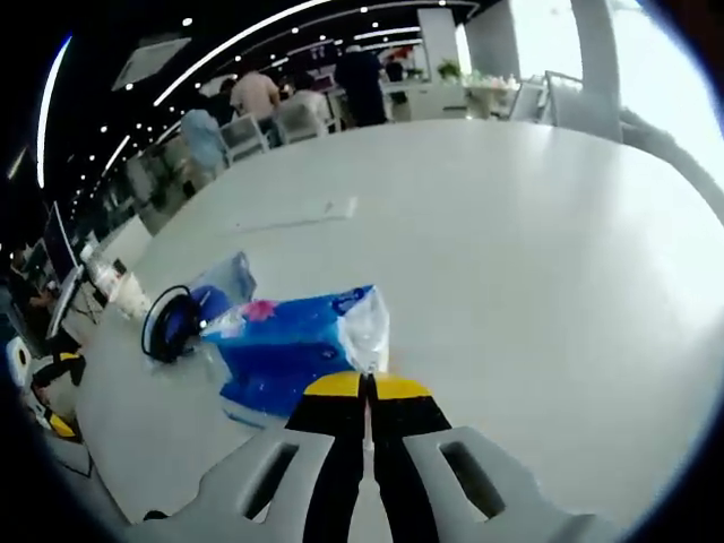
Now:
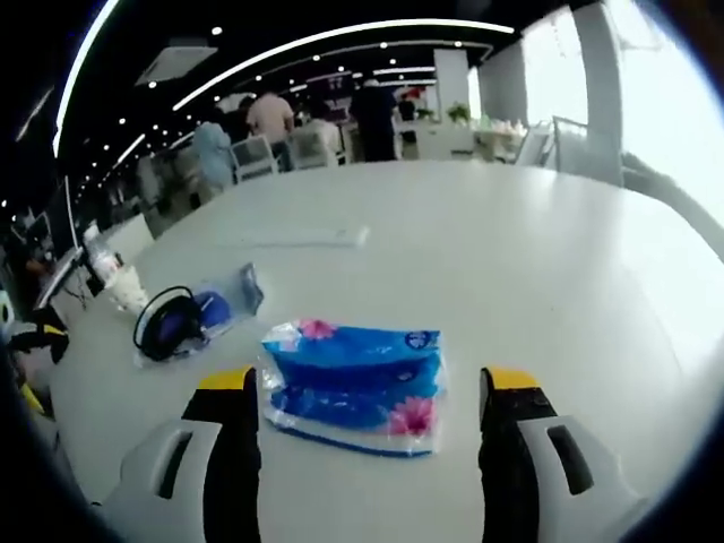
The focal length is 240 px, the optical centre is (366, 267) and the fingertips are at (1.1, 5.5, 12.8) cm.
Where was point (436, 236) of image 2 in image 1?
[425, 202]
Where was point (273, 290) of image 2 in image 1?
[265, 276]
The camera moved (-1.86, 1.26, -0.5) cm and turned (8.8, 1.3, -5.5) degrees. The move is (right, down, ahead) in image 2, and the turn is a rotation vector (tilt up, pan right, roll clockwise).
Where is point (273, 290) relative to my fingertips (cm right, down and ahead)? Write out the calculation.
Match in image 1: (265, 276)
Lens distortion: small
With the camera's turn undone = (265, 276) rotated by (-8.8, -1.3, 5.5) degrees = (255, 303)
Disparity in x = 255 − 273 = -18 px
Pixels from centre = 255 − 366 = -111 px
Depth = (focal length × move right − pixels from centre × move ahead) / disparity = (240 × (-1.86) − (-111) × (-0.5)) / (-18) = (-446.4 − 55.5) / (-18) = -501.9 / (-18) = 27.9 cm
Right of the camera ≈ -11.5 cm
Down from the camera ≈ 2.9 cm
From the fingertips = (right, down, depth) − fingertips = (-11.5, 2.9, 27.9) − (1.1, 5.5, 12.8) = (-12.6, -2.6, 15.1) cm
Between the fingers? no
